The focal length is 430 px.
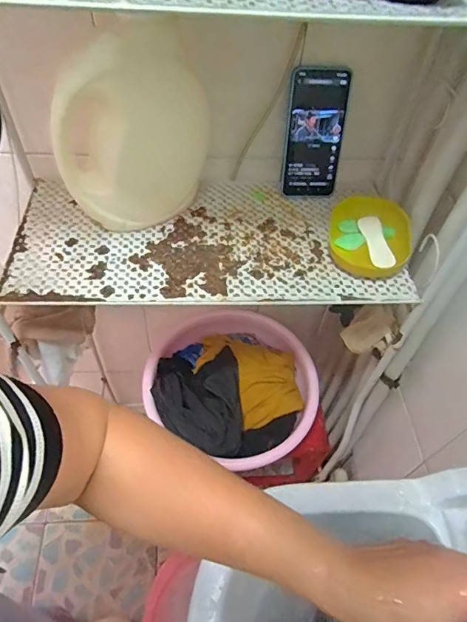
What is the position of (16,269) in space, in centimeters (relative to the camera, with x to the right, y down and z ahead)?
(-27.3, -5.2, 54.6)

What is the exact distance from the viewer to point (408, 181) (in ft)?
2.225

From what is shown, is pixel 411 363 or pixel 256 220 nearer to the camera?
pixel 256 220

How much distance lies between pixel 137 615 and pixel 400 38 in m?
1.307

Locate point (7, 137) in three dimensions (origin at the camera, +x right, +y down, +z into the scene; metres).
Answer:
(-0.325, -0.249, 0.623)

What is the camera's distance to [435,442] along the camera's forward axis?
28.38 inches

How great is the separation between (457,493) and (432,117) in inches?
19.48

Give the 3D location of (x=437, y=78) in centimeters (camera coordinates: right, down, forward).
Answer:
(26.8, -30.4, 56.8)

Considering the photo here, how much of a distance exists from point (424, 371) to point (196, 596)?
511 millimetres

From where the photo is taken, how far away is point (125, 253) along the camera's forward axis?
1.899 ft

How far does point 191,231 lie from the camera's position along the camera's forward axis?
60.4cm

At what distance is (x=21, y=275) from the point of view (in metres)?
0.540

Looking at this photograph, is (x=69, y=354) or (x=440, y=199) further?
(x=69, y=354)

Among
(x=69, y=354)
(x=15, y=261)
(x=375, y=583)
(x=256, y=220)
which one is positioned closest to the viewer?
(x=375, y=583)

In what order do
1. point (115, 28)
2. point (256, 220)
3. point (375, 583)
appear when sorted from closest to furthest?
point (375, 583) < point (115, 28) < point (256, 220)

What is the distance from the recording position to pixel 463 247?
53.1 cm

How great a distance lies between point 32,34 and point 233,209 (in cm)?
32.5

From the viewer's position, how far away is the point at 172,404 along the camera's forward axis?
2.591 ft

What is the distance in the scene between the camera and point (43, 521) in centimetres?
126.5

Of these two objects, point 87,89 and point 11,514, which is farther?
point 87,89

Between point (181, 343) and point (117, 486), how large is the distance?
65.4cm

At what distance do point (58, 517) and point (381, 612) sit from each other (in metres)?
1.238

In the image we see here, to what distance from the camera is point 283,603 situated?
498 mm
